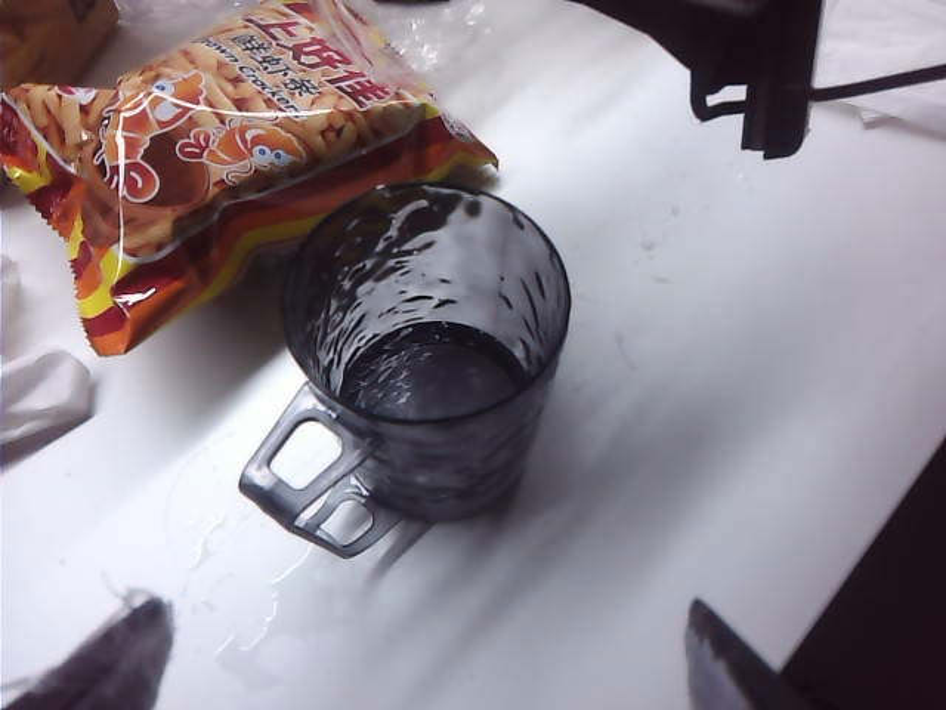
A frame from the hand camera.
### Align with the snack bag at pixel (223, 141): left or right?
Left.

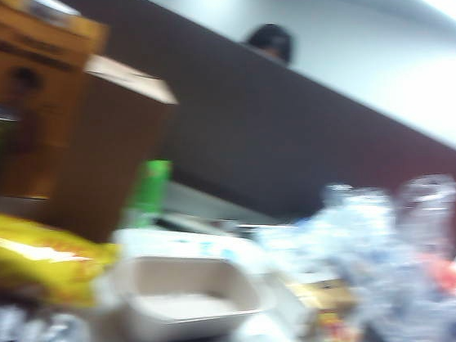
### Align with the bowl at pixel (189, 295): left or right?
Left.

